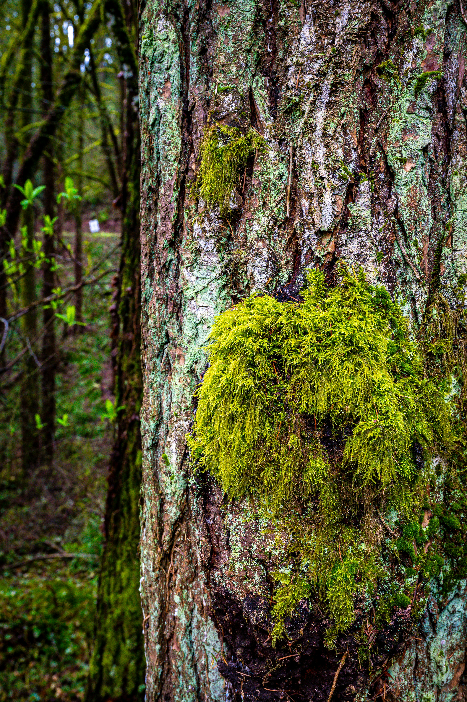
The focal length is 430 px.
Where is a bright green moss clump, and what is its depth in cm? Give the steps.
Position in the image: (321, 425)
Edges: (310, 274), (349, 625)
Apparent span = √((349 − 310)² + (625 − 274)²) = 353 px
Physical span ≈ 36.0 cm
Depth = focal length × physical span / apparent span = 430 × 36.0 / 353 = 43.9 cm
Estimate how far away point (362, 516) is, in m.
0.445
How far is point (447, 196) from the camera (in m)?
0.466
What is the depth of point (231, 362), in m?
0.449
